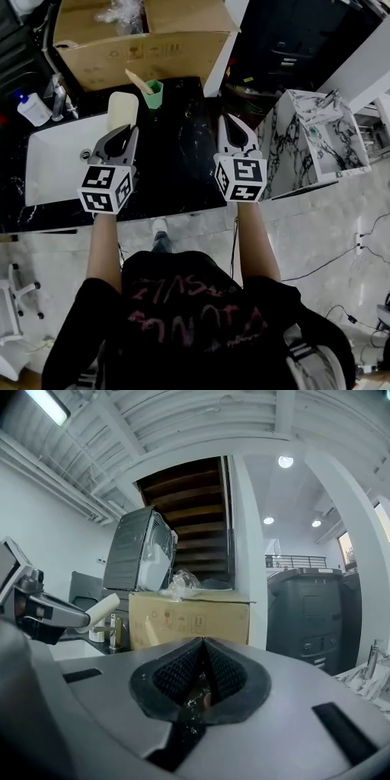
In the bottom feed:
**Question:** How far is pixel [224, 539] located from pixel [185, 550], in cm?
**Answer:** ~77.7cm.

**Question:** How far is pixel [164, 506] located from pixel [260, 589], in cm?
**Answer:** ~188.0cm.

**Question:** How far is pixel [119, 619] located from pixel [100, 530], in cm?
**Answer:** ~282.2cm.

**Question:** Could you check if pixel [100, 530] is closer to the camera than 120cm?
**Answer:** No.

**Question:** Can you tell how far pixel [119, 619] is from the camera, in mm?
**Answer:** ~492mm.

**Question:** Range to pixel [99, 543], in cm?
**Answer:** ~213.6cm.

